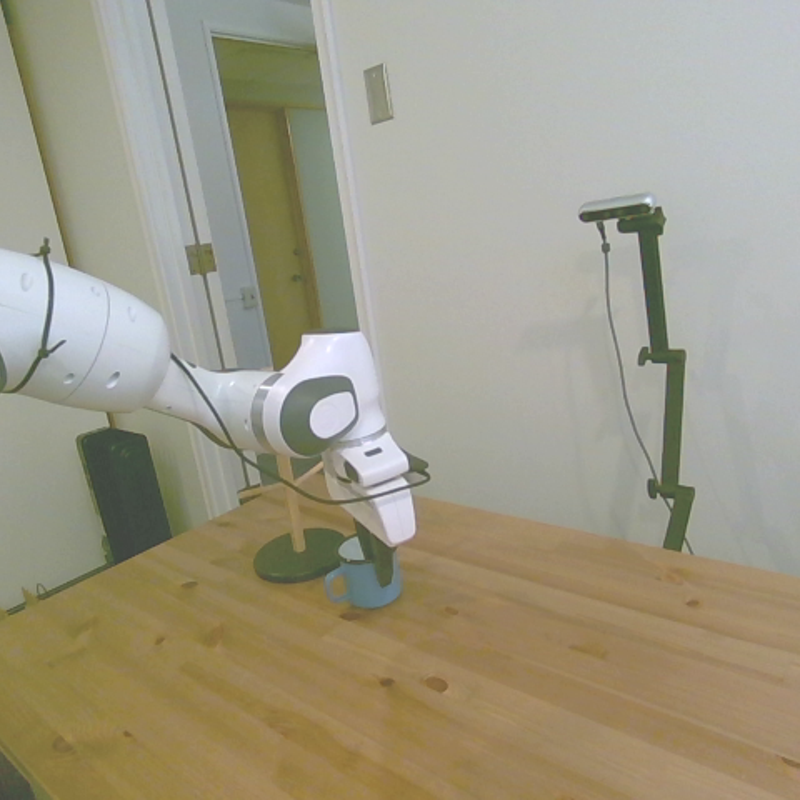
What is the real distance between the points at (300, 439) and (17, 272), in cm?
31.0
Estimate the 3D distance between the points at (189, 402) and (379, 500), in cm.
23.7
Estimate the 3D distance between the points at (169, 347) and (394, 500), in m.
0.313
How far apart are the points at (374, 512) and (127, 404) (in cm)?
33.1
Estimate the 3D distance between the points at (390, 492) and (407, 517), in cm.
3.7
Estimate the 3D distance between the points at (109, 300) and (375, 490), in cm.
35.8
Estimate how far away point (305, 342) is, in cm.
76.2
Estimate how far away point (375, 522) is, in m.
0.792
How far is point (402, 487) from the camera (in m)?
0.768
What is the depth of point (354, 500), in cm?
84.3
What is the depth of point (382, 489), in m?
0.761
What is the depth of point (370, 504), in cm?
79.8
